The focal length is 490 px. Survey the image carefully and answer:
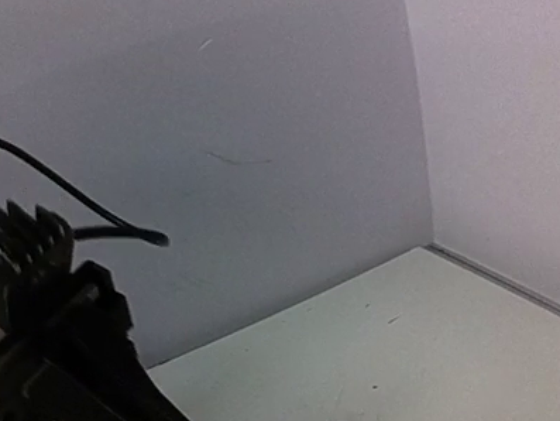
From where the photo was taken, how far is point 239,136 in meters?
0.736

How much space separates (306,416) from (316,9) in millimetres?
603

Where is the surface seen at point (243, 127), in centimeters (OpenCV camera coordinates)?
(-5.5, -12.6, 73.6)

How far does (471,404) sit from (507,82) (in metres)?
0.462

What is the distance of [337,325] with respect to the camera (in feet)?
2.427

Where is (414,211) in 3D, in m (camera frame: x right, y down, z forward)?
(0.263, -0.001, 0.934)

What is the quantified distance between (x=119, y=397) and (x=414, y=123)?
80.0 centimetres

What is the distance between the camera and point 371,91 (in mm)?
821

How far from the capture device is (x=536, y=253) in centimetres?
71.6

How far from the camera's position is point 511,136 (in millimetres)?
697

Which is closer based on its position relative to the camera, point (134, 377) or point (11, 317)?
point (11, 317)

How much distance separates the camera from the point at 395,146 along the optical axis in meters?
0.874

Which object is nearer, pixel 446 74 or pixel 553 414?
pixel 553 414

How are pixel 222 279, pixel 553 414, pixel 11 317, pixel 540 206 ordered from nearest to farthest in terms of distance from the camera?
pixel 11 317 < pixel 553 414 < pixel 540 206 < pixel 222 279

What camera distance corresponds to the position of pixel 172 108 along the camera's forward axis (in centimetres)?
68.0

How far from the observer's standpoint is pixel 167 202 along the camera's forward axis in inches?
27.89

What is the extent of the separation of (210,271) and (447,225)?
0.467 meters

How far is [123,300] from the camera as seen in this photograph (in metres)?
0.237

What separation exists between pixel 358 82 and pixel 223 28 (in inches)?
9.98

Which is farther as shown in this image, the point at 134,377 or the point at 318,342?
the point at 318,342

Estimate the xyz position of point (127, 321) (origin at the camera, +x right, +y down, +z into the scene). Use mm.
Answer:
(-80, 58, 243)

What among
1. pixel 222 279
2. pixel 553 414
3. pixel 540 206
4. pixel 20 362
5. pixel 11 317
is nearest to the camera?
pixel 11 317

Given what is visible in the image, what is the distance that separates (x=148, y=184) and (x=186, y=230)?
3.75 inches
